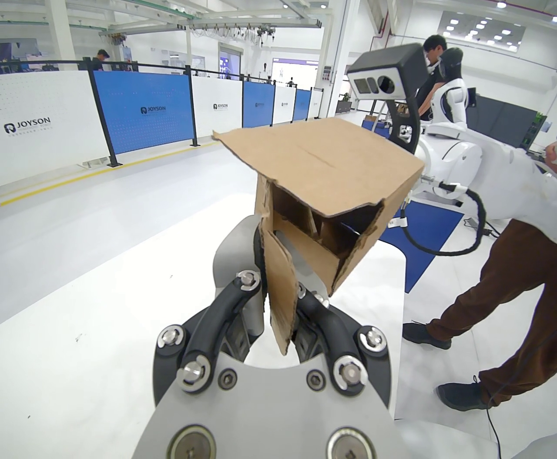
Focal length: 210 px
Question: Which one is closer to the lens, point column 232, row 48 or point column 98, row 50, in this image?
Answer: point column 98, row 50

Question: depth from camera for point column 462, row 347
I need it in feet. Number only.
Answer: 3.4

Question: What distance separates point column 416, row 375 from the camera? I need it in feet. Number only.
Answer: 3.0

Question: Could you check if point column 61, row 402 is closer to the camera than 0.5 ft?
Answer: No.

Question: which is nearer, point column 124, row 51 or point column 226, row 98
Answer: point column 226, row 98

